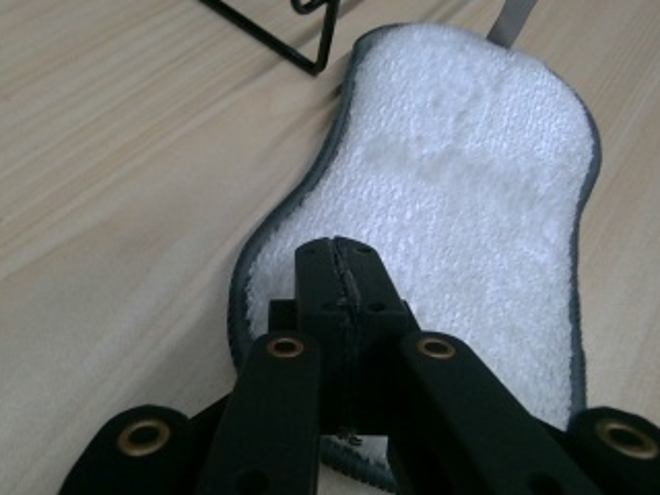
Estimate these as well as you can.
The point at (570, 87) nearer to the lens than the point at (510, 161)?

No.

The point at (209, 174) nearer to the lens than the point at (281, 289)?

No.

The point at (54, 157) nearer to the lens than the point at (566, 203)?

Yes.

